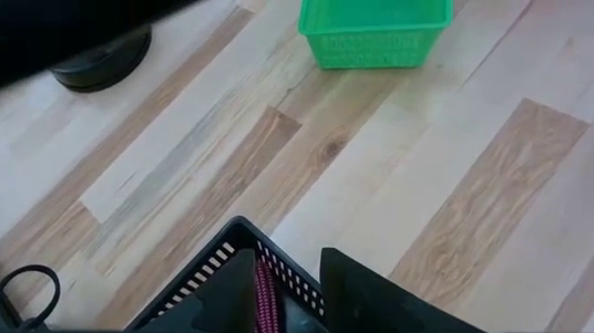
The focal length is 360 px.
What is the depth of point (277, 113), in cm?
33.2
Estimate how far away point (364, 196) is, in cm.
28.3
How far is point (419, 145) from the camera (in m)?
0.29
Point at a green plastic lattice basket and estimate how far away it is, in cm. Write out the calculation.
Pixel: (365, 33)
Endpoints: (301, 34), (439, 34)
Size in the image = 439 - 301 = 138 px
Physical size ≈ 10.4 cm
Distance = focal length · physical size / size in the image = 360 · 10.4 / 138 = 27.1 cm
